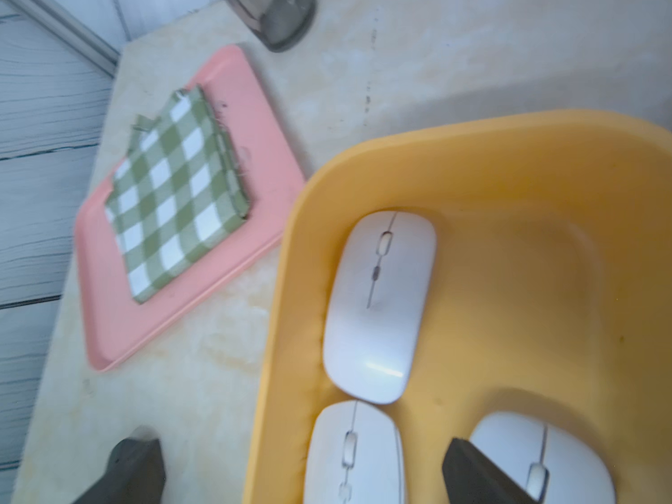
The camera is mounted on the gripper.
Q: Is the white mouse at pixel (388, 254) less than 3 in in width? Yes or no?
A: yes
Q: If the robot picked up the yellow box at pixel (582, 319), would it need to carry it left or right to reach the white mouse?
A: left
